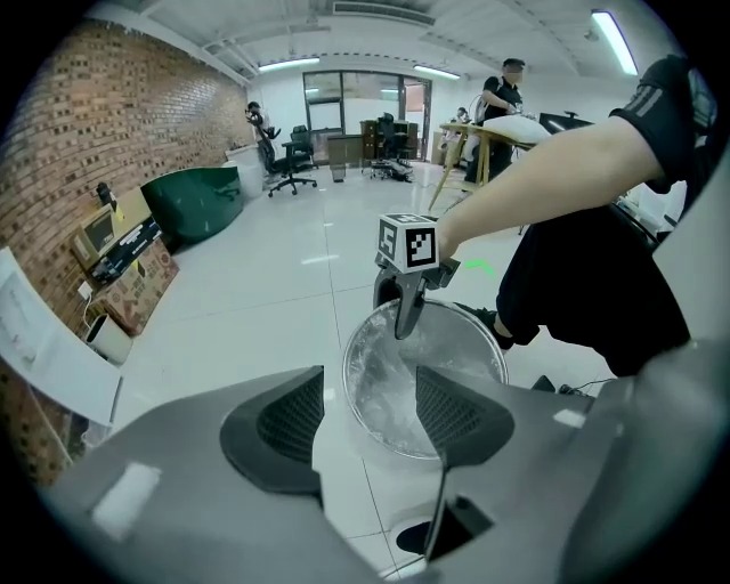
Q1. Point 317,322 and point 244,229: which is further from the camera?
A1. Point 244,229.

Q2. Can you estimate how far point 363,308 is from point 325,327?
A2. 6.4 inches.

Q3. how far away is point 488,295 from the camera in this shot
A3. 27.8 inches.

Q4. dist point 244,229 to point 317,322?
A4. 49.3 inches.

